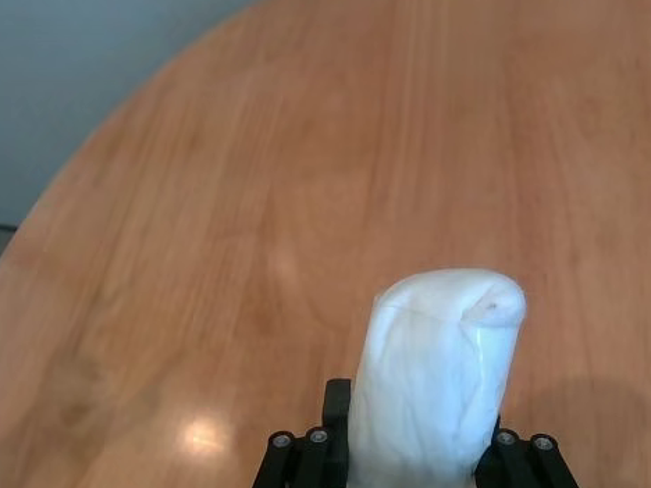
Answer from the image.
how far between the sandbag at [434, 356] and point [253, 103]
Answer in cm. Just the number. Answer: 34.3
I'm trying to figure out if point [451, 399] or point [515, 246] is closer to the camera. Which? Answer: point [451, 399]
Report the depth value at the sandbag at [434, 356]. Answer in cm. Just the number. Answer: 12.9
what depth is point [253, 103] at
Answer in cm. Just the number. Answer: 43.4
Find the depth of point [483, 220]. Answer in cm. Just the number. Answer: 27.4
Is point [174, 42] or point [120, 378] the nearer one? Answer: point [120, 378]
